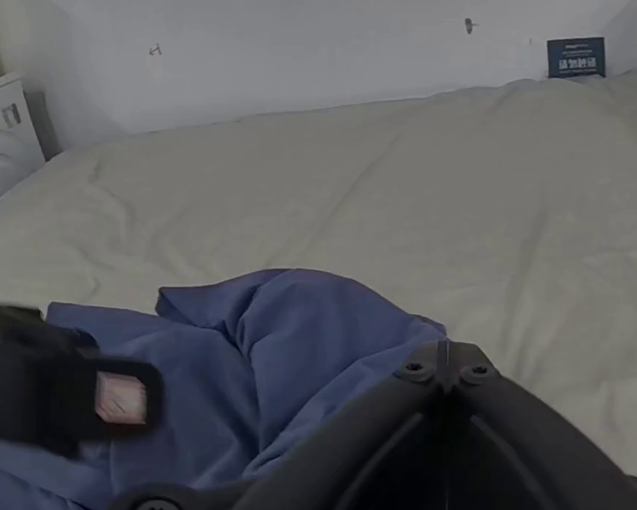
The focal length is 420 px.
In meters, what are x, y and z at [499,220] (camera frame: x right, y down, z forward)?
(0.216, -0.038, 0.470)

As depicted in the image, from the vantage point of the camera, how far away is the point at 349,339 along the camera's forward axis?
334mm

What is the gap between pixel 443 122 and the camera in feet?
2.610

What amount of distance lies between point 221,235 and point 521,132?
21.07 inches

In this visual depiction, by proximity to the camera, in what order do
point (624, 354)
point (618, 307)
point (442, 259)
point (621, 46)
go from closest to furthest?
1. point (624, 354)
2. point (618, 307)
3. point (442, 259)
4. point (621, 46)

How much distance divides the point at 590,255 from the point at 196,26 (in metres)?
1.216

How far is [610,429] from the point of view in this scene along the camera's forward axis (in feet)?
0.773

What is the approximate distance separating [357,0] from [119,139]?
0.897 m

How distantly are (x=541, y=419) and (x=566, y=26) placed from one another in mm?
1188

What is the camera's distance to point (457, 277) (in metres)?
0.416

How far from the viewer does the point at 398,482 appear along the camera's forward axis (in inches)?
3.10

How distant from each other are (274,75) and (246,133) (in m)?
0.260

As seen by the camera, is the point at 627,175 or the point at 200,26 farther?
the point at 200,26

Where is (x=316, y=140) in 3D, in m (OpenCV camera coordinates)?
(-0.009, -0.237, 0.860)

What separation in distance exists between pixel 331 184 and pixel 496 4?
0.728 meters

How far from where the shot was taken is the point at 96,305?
0.526 m

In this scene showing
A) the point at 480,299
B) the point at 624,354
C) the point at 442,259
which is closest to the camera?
the point at 624,354

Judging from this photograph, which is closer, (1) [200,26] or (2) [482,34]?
(2) [482,34]

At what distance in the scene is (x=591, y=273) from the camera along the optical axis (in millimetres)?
352

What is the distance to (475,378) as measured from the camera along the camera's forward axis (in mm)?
91

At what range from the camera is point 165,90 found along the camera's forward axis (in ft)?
4.182

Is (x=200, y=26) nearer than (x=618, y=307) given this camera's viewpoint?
No

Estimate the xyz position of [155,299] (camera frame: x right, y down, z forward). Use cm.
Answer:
(-20.4, 6.0, 50.9)
